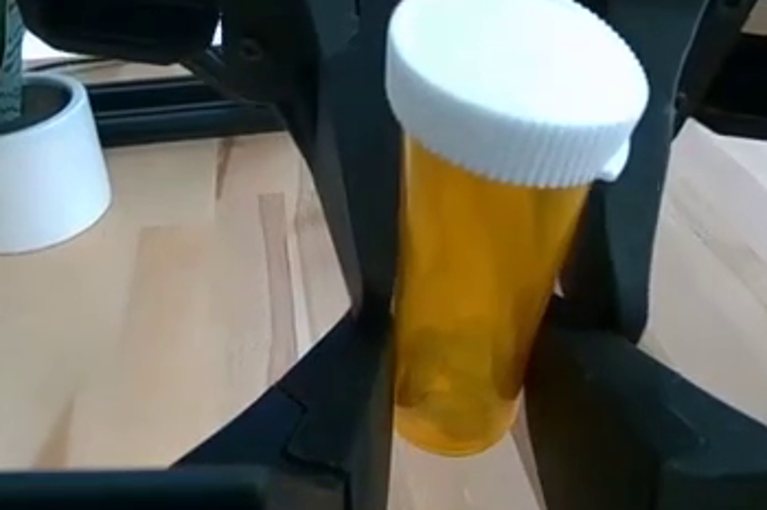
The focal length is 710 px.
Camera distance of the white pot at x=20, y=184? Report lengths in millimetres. Around 400 millimeters.
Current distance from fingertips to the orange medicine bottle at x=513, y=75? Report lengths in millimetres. Around 48 millimeters.
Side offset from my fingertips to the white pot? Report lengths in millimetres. Left by 223 millimeters.
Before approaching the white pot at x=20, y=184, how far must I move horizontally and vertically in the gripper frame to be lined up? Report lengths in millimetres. Left by 223 millimeters, then down by 77 millimeters.
